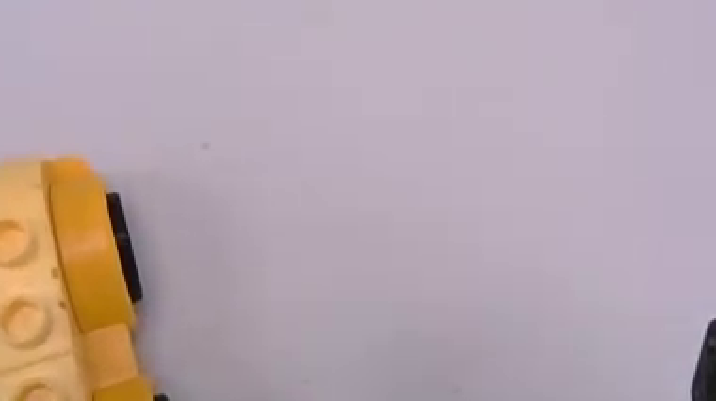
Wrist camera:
axial distance tip to the orange-yellow plastic block build: 2 inches
the orange-yellow plastic block build L/R: left
